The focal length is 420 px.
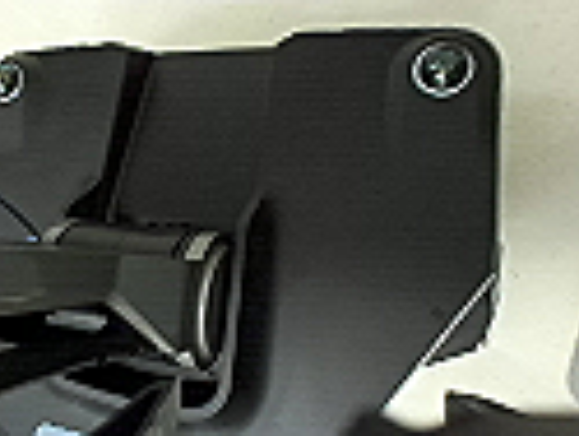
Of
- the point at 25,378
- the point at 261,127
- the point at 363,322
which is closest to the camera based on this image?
the point at 25,378

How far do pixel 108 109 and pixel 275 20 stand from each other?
400 mm

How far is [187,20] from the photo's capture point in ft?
2.615

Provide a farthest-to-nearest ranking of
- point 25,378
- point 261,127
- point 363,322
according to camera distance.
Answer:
point 261,127 > point 363,322 > point 25,378

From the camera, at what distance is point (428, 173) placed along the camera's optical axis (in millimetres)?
408

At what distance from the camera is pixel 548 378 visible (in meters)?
0.607

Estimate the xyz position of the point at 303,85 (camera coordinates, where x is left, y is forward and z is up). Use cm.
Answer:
(-1.4, 44.2, 13.9)

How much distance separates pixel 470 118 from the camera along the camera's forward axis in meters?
0.409

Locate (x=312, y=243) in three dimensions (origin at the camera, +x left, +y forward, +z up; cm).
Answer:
(-2.2, 40.8, -2.5)

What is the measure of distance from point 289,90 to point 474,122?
0.182 meters

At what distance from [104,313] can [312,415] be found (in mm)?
206

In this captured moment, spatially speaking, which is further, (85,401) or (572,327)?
(572,327)

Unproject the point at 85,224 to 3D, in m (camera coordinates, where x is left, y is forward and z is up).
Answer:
(0.193, 0.382, -0.007)

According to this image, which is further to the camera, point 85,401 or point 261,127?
point 261,127

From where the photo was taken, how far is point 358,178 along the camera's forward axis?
416 millimetres

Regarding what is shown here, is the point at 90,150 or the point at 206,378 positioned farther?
the point at 90,150

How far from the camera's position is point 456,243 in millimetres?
395

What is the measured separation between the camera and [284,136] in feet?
1.420

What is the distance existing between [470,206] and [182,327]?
0.907 feet

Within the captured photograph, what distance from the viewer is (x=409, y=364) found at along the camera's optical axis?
0.380 meters

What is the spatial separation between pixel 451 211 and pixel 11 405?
20.21 inches

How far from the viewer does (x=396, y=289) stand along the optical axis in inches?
15.51

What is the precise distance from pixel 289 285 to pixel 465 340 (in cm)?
16.4
